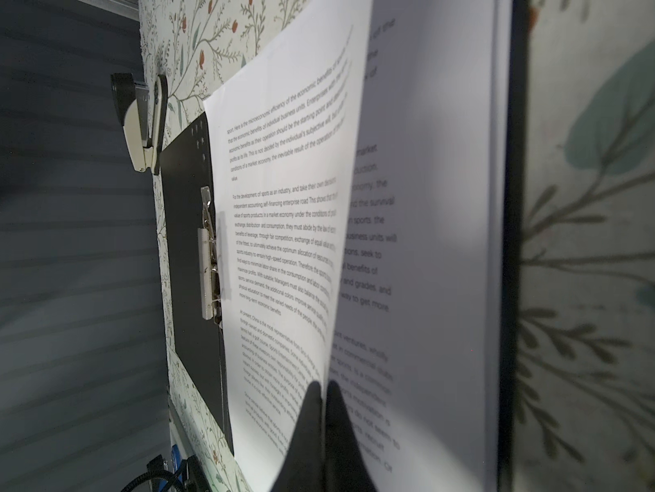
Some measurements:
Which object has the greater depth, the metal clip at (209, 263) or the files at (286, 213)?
metal clip

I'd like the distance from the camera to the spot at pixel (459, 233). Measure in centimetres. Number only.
8.4

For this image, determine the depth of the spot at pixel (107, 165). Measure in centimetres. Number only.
51.4

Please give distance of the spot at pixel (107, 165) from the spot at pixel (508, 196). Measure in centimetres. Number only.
65.2

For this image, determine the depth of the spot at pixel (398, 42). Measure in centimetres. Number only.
9.3

